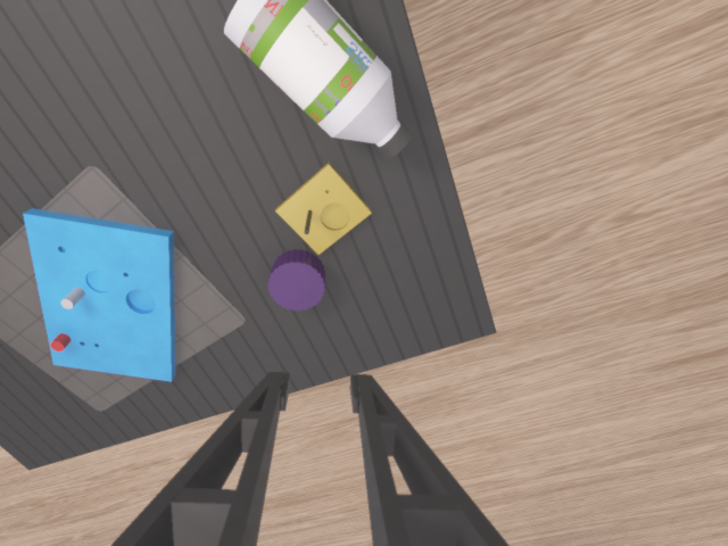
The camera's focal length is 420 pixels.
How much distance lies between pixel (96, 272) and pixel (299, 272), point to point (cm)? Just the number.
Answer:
23
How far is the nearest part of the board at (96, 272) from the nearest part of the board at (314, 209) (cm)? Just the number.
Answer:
11
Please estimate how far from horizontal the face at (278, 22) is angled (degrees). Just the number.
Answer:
2
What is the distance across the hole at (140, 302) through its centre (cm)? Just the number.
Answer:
3
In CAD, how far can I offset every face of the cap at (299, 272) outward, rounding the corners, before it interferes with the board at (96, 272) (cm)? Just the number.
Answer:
11
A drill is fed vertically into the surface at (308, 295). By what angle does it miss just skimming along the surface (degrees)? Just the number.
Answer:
90
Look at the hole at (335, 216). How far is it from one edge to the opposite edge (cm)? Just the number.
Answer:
3
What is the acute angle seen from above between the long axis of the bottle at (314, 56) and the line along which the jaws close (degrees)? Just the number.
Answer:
41
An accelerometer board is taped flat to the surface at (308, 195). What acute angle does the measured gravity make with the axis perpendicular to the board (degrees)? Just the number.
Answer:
0
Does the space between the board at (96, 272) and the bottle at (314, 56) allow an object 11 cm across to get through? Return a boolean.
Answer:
True
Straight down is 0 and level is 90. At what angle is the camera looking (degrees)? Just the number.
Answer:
29
